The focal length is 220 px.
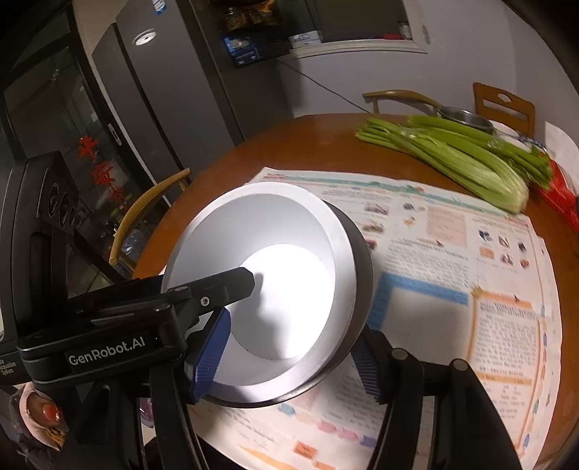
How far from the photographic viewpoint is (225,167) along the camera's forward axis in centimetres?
53.6

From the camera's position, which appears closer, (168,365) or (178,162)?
(168,365)

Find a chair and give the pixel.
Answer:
(503, 105)

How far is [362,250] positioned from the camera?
0.094 m

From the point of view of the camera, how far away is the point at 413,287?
0.675 feet

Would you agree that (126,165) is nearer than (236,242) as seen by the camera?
No

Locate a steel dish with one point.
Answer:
[467, 118]

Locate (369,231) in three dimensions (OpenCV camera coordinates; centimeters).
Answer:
(10.6, -2.8, 27.3)

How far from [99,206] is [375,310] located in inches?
70.94

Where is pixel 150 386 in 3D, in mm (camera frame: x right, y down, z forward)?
(-46, 46, 55)

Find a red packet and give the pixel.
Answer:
(559, 192)

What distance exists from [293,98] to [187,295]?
5.048ft

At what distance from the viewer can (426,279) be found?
207mm

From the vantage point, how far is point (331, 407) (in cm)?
15.6

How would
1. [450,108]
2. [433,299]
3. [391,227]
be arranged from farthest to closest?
1. [450,108]
2. [391,227]
3. [433,299]

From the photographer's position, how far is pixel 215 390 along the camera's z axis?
0.279 ft

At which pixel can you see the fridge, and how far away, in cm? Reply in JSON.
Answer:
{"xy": [152, 90], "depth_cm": 75.9}

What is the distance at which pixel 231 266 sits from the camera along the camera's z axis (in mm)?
148

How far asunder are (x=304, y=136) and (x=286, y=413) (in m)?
0.608

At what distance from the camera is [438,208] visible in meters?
0.266

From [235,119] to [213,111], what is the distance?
11.8cm
